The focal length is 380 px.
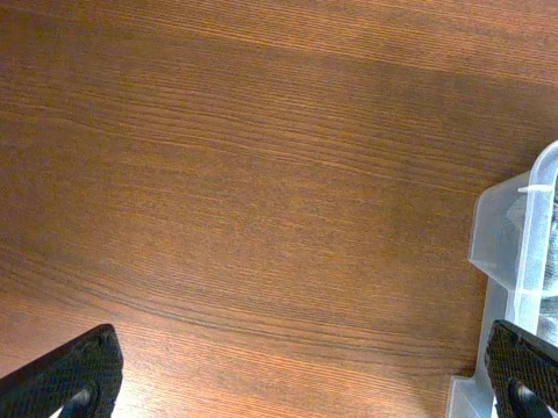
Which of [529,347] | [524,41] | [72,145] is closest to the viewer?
[529,347]

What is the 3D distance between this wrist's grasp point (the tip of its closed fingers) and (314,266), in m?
0.25

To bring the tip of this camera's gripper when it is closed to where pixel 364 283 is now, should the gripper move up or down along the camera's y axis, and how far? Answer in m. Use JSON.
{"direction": "down", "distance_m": 0.034}

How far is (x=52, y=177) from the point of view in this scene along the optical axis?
0.38 metres

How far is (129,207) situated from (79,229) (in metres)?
0.06

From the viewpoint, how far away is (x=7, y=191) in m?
0.39

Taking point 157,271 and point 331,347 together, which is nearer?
point 331,347

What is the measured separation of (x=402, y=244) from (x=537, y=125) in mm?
159

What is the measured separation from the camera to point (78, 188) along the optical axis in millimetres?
380

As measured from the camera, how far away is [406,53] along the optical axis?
336mm

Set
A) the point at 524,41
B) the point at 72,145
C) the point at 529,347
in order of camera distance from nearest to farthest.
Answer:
the point at 529,347 < the point at 524,41 < the point at 72,145

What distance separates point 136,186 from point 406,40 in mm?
287

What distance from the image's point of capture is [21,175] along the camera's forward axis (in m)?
0.39

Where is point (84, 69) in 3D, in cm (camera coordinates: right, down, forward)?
(-19.0, -13.7, 38.2)

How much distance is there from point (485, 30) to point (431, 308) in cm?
25.5

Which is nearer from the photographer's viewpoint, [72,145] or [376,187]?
[376,187]

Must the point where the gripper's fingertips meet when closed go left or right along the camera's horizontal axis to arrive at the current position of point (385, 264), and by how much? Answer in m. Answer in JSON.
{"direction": "right", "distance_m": 0.090}

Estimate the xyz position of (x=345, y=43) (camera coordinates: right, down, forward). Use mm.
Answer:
(62, -153, 344)

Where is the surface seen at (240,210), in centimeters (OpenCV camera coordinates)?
(-3.6, 0.2, 35.5)

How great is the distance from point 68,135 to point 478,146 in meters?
0.39

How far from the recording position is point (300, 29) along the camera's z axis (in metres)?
0.35

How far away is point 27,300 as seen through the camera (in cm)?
38.5

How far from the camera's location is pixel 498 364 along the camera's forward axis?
87 mm

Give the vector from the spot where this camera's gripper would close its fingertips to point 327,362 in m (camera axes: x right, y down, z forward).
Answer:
(0.038, 0.106, 0.246)

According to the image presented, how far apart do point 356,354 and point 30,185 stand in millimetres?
354

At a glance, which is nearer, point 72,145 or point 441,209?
point 441,209

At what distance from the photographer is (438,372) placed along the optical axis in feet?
1.07
